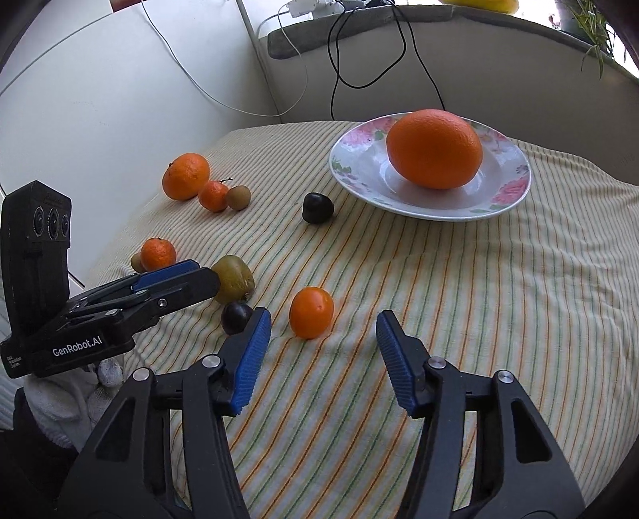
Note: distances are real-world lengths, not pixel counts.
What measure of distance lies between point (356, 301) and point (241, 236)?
0.124 m

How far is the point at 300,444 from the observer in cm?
9.6

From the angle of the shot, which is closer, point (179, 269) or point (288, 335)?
point (288, 335)

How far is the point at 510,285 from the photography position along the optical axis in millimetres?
120

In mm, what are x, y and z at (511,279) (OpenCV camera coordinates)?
(122, 17, 122)

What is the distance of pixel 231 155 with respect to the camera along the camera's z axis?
0.358 m

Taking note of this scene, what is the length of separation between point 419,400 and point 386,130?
0.826 feet

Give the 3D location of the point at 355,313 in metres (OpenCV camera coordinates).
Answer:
(0.020, 0.035, 0.137)

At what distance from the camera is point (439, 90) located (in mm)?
359

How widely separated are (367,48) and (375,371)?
522 millimetres

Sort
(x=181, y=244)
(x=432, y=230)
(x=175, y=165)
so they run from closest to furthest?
(x=432, y=230)
(x=181, y=244)
(x=175, y=165)

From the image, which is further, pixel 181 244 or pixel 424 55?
pixel 424 55

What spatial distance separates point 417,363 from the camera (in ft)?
0.247

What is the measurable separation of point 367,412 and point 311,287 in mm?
74

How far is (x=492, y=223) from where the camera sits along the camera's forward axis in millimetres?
153

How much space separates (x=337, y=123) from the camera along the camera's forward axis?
330 millimetres

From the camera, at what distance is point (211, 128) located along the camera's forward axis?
0.441 meters

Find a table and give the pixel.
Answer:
[539,304]
